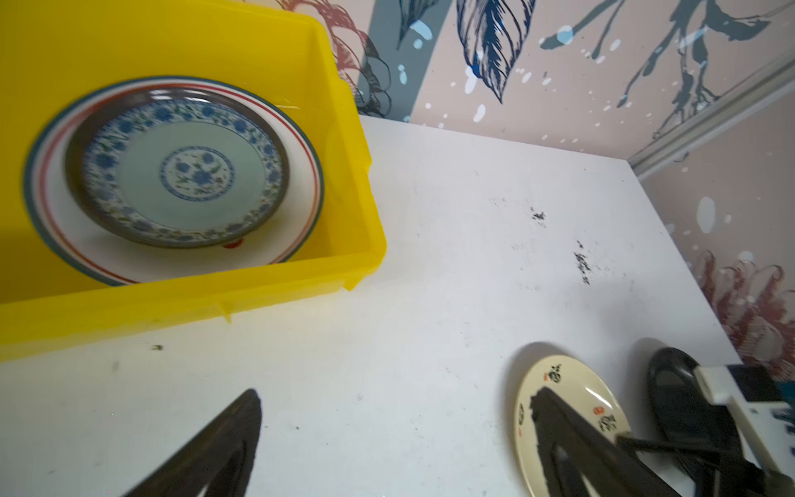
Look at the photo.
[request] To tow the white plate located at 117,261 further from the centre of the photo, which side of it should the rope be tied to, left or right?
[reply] Left
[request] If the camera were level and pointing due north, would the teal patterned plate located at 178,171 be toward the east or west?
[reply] West
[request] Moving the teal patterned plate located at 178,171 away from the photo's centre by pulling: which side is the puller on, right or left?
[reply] Left
